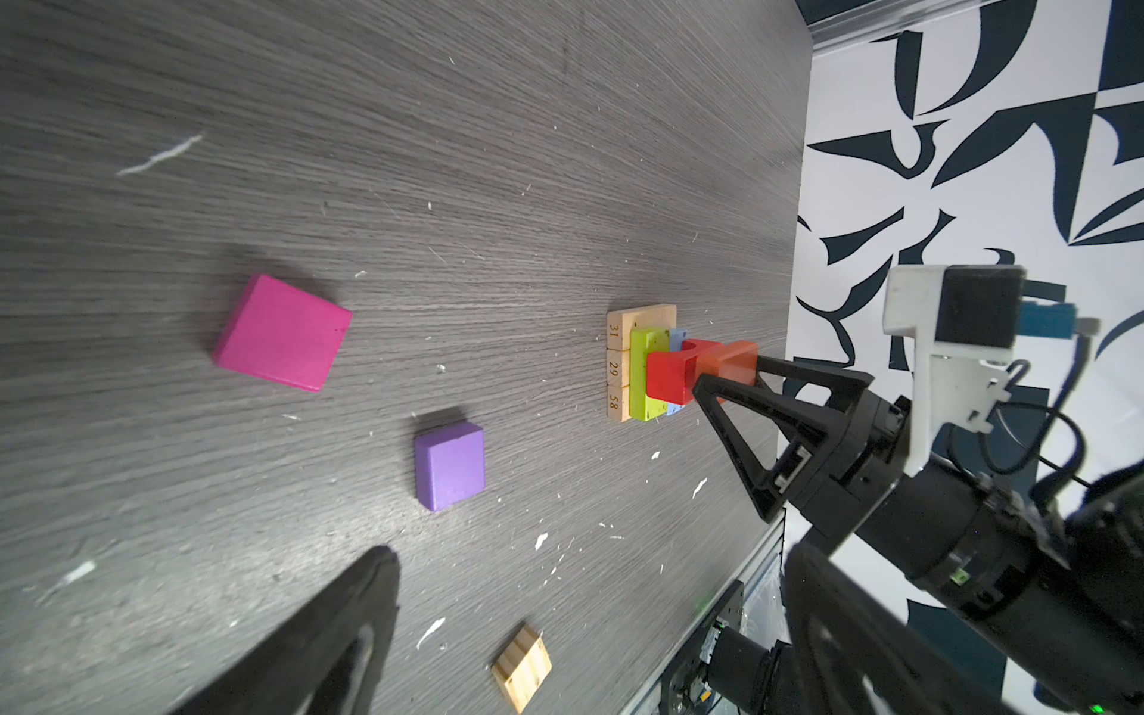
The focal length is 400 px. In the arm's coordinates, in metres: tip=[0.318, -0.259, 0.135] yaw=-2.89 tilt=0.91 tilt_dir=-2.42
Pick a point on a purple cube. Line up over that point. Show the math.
Purple cube: pixel (447, 450)
Where the gripper would land: (373, 449)
Gap right in the image ≈ 0.025 m
Gap up in the image ≈ -0.003 m
Image right, in the arm's axes = (cos(yaw), sin(yaw)) = (cos(-2.89), sin(-2.89)) = (-0.969, -0.249)
Image up, in the arm's axes = (-sin(yaw), cos(yaw)) = (0.249, -0.969)
Move = gap right × image right + gap up × image up = 0.025 × (-0.969, -0.249) + (-0.003) × (0.249, -0.969) = (-0.025, -0.003) m
Target = tip + move = (0.318, -0.259) + (-0.025, -0.003) = (0.293, -0.262) m
Length of the move = √((-0.025)² + (-0.003)²) = 0.025 m
Lined up before the move (within 0.02 m)? 0.025 ≥ 0.02, so no
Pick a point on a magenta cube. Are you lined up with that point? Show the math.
Magenta cube: pixel (280, 341)
Where the gripper would land: (373, 449)
Gap right in the image ≈ -0.033 m
Gap up in the image ≈ 0.048 m
Image right, in the arm's axes = (cos(yaw), sin(yaw)) = (cos(-2.89), sin(-2.89)) = (-0.969, -0.249)
Image up, in the arm's axes = (-sin(yaw), cos(yaw)) = (0.249, -0.969)
Move = gap right × image right + gap up × image up = -0.033 × (-0.969, -0.249) + 0.048 × (0.249, -0.969) = (0.044, -0.038) m
Target = tip + move = (0.318, -0.259) + (0.044, -0.038) = (0.362, -0.297) m
Length of the move = √(0.044² + (-0.038)²) = 0.058 m
Lined up (within 0.02 m)? 0.058 ≥ 0.02, so no
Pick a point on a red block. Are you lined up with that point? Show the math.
Red block: pixel (669, 366)
Where the gripper would land: (373, 449)
Gap right in the image ≈ 0.167 m
Gap up in the image ≈ 0.019 m
Image right, in the arm's axes = (cos(yaw), sin(yaw)) = (cos(-2.89), sin(-2.89)) = (-0.969, -0.249)
Image up, in the arm's axes = (-sin(yaw), cos(yaw)) = (0.249, -0.969)
Move = gap right × image right + gap up × image up = 0.167 × (-0.969, -0.249) + 0.019 × (0.249, -0.969) = (-0.157, -0.060) m
Target = tip + move = (0.318, -0.259) + (-0.157, -0.060) = (0.161, -0.319) m
Length of the move = √((-0.157)² + (-0.060)²) = 0.168 m
Lined up (within 0.02 m)? 0.168 ≥ 0.02, so no
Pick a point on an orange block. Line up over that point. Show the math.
Orange block: pixel (729, 361)
Where the gripper would land: (373, 449)
Gap right in the image ≈ 0.176 m
Gap up in the image ≈ 0.024 m
Image right, in the arm's axes = (cos(yaw), sin(yaw)) = (cos(-2.89), sin(-2.89)) = (-0.969, -0.249)
Image up, in the arm's axes = (-sin(yaw), cos(yaw)) = (0.249, -0.969)
Move = gap right × image right + gap up × image up = 0.176 × (-0.969, -0.249) + 0.024 × (0.249, -0.969) = (-0.165, -0.067) m
Target = tip + move = (0.318, -0.259) + (-0.165, -0.067) = (0.153, -0.326) m
Length of the move = √((-0.165)² + (-0.067)²) = 0.178 m
Lined up before the move (within 0.02 m)? 0.178 ≥ 0.02, so no
